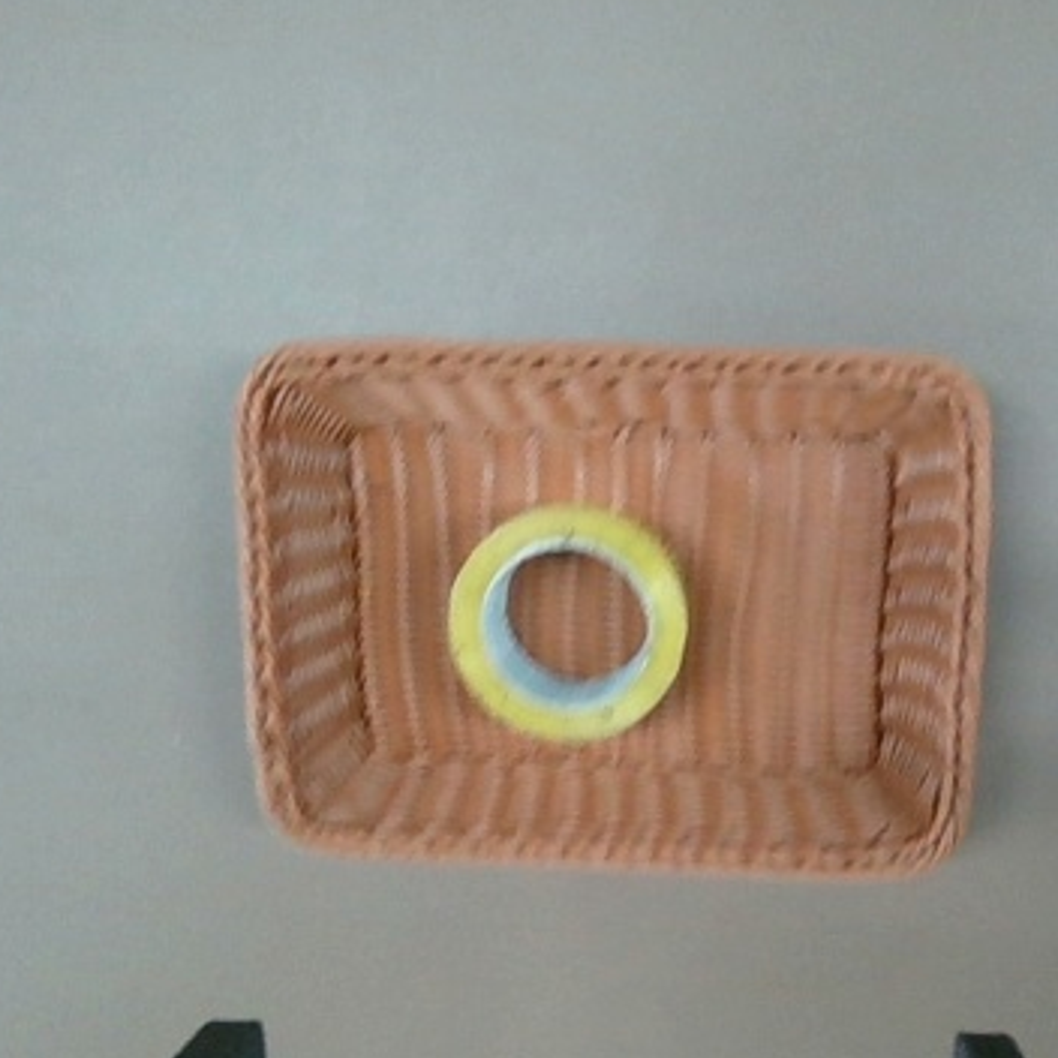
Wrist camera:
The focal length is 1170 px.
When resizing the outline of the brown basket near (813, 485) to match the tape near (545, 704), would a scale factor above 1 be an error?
yes

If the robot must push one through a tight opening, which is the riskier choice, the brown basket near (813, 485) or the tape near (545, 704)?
the brown basket

